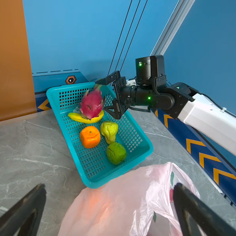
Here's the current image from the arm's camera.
### Please say if the teal basket located at <132, 133> is on the left or right of the tool.
right

### Project the fingertip-to-teal basket located at <132, 133> vector onto the approach axis: how long is it? Give it in centimetres.
36.5

